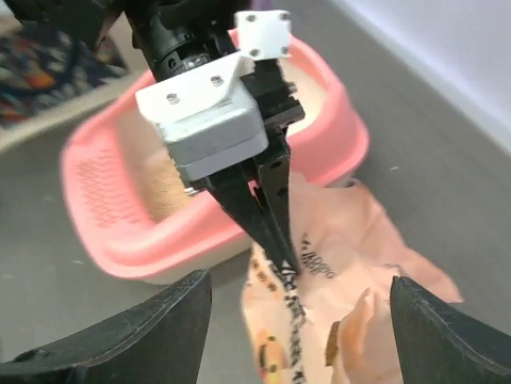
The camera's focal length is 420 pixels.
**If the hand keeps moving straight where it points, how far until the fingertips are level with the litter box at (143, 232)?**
20.6 cm.

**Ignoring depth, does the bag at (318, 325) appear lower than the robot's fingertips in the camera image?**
Yes.

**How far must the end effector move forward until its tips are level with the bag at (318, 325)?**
4.5 cm.

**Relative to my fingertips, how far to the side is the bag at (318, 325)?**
Right by 1.0 cm.

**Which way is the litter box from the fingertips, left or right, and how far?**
Left by 17.4 cm.

